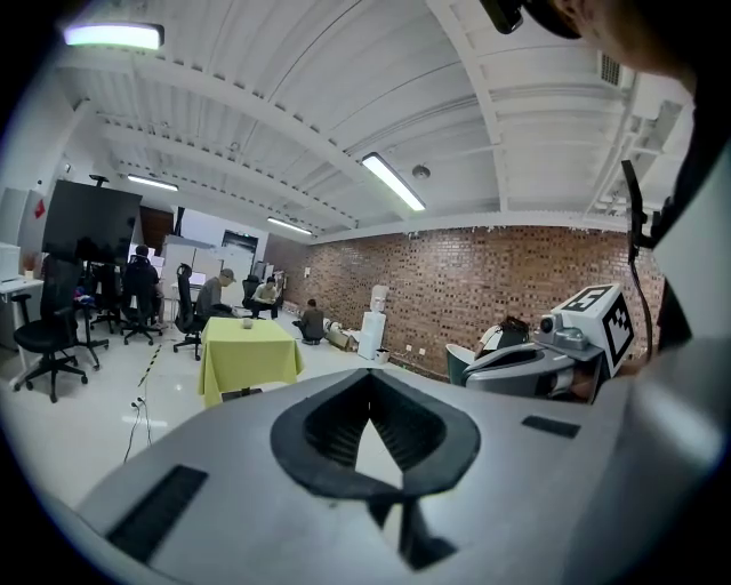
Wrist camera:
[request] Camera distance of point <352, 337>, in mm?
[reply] 3223
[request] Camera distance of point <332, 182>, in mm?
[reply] 2637
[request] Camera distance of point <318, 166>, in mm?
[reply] 2236
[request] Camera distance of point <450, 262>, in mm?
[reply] 2551
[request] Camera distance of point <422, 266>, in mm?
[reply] 2876
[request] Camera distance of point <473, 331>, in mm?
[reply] 2199
